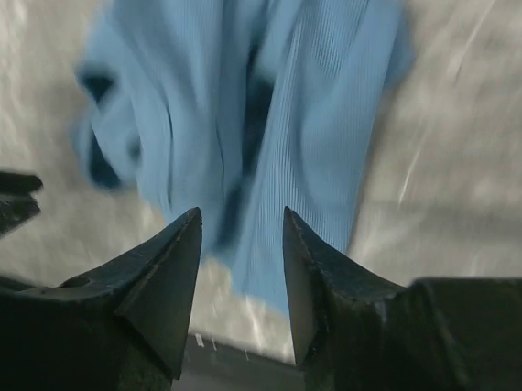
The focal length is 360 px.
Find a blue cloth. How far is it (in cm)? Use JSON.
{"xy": [214, 53], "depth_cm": 17.0}
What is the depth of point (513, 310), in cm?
3.2
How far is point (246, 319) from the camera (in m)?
0.261
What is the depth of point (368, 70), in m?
0.168
